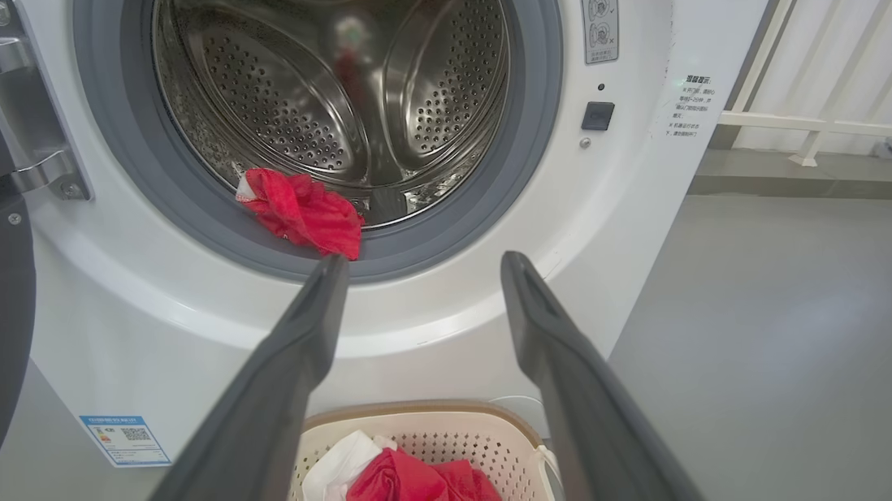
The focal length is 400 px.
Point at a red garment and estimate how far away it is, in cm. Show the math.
Position in the image: (327, 223)
Endpoints: (249, 186), (361, 236)
Size in the image = √((361 − 249)² + (236 − 186)²) = 123 px
Actual size ≈ 11.0 cm
Depth = focal length × actual size ÷ size in the image = 400 × 11.0 ÷ 123 = 35.8 cm
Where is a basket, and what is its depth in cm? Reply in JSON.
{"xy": [443, 430], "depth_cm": 46.5}
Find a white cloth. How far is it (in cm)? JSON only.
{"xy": [331, 477], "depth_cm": 40.9}
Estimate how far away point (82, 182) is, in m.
0.288
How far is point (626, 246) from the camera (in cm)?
36.2
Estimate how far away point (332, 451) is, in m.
0.428
